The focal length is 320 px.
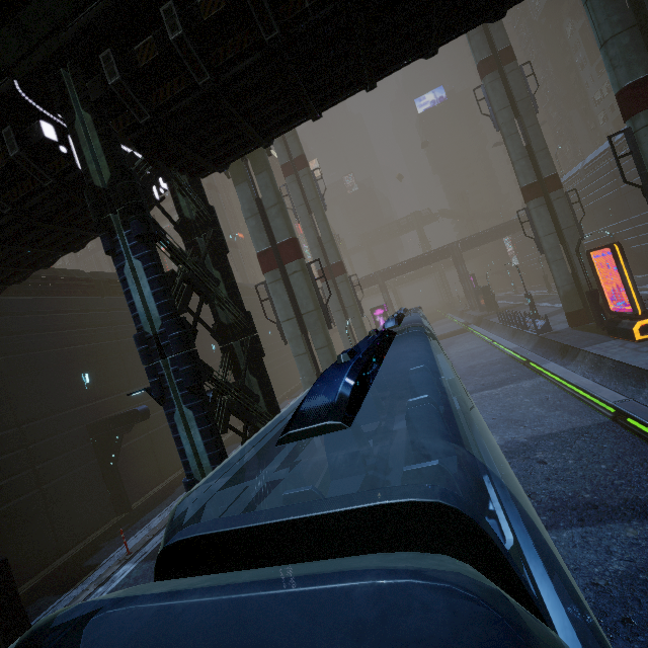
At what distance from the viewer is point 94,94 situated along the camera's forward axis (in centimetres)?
570

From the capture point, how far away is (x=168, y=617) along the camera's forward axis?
1.38 meters

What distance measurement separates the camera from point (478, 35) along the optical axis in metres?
21.9

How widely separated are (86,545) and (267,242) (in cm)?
1590

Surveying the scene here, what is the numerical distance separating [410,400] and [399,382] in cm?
471

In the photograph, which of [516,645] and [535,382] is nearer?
[516,645]

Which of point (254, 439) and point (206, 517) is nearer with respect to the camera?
point (206, 517)

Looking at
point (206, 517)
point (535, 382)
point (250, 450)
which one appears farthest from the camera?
point (250, 450)

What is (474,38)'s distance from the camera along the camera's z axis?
2194 centimetres

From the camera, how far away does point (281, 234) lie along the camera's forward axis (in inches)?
616

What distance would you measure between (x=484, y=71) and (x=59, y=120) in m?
25.8

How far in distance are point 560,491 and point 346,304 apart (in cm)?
1829

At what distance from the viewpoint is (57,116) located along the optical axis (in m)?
6.51

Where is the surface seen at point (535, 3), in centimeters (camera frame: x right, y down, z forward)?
(3447, -5233, 5291)

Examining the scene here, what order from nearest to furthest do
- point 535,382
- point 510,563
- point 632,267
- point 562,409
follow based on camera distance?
1. point 510,563
2. point 562,409
3. point 535,382
4. point 632,267

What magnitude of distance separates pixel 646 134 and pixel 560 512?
1314 cm

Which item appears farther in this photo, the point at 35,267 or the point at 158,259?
the point at 35,267

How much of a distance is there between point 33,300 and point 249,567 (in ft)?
67.1

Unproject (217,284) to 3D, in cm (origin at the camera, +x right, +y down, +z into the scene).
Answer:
(-258, -97, 784)

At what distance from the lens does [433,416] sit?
13.8 ft

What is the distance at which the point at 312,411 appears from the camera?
260cm

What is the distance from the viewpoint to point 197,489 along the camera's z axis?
20.5 ft

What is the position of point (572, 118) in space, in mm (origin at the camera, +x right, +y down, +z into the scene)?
(43082, -35536, 56156)
